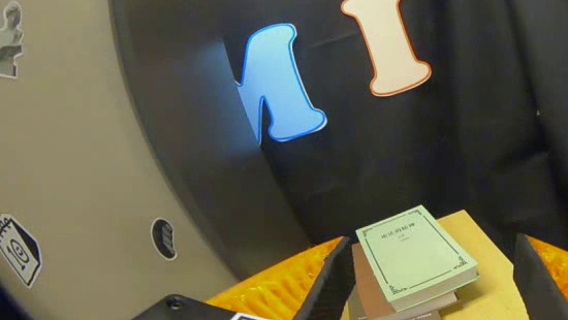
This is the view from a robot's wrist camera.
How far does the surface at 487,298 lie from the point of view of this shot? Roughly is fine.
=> around 40 centimeters
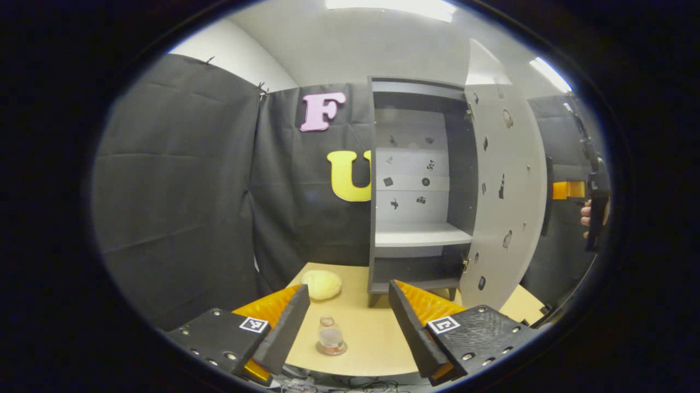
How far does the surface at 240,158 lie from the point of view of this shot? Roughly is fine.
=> around 102 centimeters
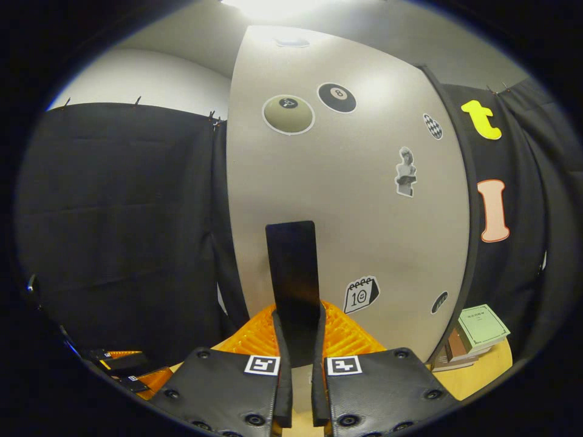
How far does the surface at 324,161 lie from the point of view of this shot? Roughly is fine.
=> around 16 centimeters
